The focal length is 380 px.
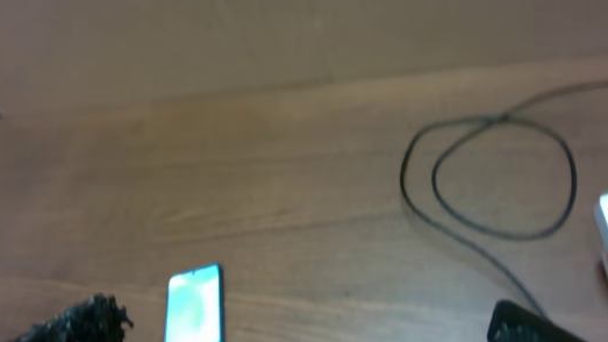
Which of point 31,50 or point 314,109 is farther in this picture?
point 31,50

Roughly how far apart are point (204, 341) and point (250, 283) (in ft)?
0.274

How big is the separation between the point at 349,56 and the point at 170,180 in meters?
0.354

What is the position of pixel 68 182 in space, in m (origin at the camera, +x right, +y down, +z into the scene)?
(-0.436, 0.021, 0.696)

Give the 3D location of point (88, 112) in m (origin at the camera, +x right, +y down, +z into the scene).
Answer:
(-0.467, -0.127, 0.822)

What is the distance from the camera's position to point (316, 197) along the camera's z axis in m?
0.516

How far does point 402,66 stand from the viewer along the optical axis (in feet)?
1.977

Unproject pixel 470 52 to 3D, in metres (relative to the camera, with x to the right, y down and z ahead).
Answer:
(0.248, -0.176, 0.561)

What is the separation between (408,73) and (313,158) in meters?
0.213

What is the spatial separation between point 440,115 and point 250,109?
1.041ft

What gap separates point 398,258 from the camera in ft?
1.415

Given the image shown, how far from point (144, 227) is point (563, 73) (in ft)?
2.119

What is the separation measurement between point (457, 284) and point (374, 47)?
36.9 cm

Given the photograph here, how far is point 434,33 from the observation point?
548 mm

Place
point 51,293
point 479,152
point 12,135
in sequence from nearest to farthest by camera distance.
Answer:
1. point 479,152
2. point 51,293
3. point 12,135

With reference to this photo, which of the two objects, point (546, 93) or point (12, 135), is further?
point (12, 135)

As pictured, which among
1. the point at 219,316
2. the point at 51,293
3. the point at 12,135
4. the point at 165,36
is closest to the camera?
the point at 219,316

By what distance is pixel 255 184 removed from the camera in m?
0.561

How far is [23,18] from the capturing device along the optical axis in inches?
26.34

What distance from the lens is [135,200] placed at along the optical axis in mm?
614

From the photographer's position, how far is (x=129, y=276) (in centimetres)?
52.7

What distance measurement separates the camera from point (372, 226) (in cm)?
46.5
